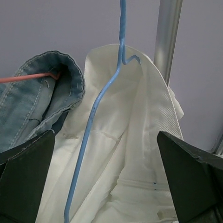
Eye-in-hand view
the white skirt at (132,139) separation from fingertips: 0.055 m
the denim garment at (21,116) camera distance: 0.209 m
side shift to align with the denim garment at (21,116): left by 0.101 m
